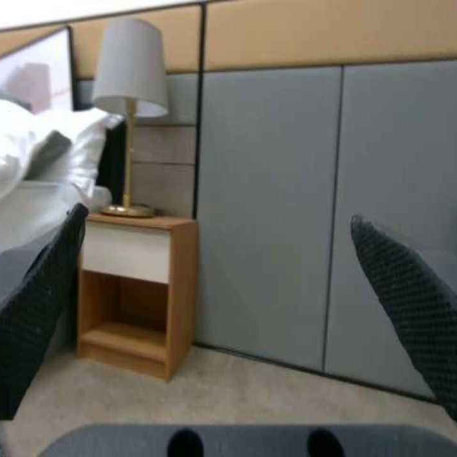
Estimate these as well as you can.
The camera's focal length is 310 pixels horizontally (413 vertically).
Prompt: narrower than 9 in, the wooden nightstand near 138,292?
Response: Nope.

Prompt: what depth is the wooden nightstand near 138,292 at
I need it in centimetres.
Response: 143.9 cm.

